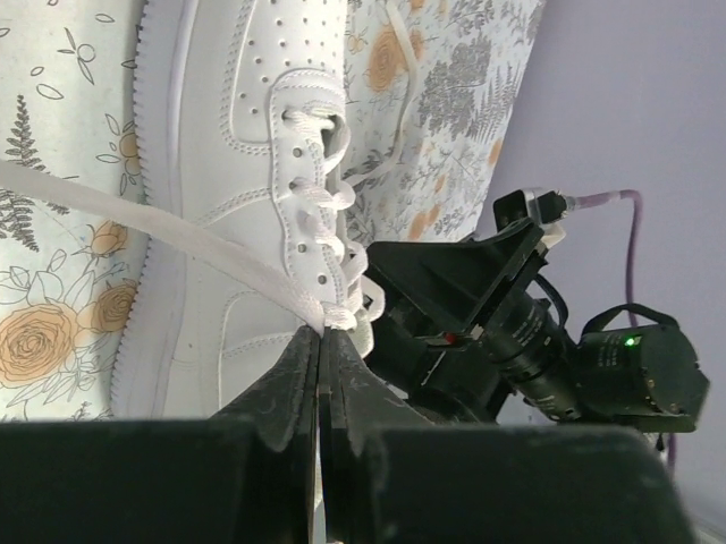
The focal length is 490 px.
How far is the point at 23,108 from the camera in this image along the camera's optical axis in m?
0.168

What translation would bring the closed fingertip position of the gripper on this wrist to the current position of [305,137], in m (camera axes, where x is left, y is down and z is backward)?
(0.011, -0.074, -0.045)

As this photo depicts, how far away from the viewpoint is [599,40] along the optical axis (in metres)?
0.630

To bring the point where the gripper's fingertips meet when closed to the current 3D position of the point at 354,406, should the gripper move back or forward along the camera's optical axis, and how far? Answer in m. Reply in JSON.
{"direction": "back", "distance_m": 0.065}

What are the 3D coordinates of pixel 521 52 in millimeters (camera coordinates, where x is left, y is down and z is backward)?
(-195, -272, -617)

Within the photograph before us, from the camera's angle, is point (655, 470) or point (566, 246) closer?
point (655, 470)

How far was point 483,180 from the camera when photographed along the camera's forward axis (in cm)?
69.2

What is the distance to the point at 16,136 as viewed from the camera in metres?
0.169

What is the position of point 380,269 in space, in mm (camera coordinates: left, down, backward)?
(-11, -2, -323)

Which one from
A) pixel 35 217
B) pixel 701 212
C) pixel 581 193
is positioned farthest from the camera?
pixel 581 193

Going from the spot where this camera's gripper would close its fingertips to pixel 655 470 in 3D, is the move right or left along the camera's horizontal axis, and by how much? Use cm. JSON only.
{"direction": "right", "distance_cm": 3.1}

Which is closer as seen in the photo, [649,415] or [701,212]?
[649,415]

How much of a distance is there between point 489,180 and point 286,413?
690 mm

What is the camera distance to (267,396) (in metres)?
0.087

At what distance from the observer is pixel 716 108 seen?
1.946 ft

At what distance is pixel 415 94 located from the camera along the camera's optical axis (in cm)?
42.0

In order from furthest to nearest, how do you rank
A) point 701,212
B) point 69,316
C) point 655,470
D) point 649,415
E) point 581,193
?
point 581,193 → point 701,212 → point 649,415 → point 69,316 → point 655,470

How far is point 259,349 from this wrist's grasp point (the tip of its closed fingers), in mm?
64

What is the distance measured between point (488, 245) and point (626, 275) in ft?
1.501

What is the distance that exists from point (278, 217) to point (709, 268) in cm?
65.8

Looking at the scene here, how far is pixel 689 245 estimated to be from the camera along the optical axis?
2.142ft

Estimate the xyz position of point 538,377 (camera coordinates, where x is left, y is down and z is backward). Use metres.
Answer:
(-0.126, 0.077, -0.361)

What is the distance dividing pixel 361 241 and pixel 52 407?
0.278 m

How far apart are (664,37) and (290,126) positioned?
1.971 feet

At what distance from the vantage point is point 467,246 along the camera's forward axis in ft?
1.098

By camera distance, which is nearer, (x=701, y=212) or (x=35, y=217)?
(x=35, y=217)

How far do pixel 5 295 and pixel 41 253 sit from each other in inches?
0.85
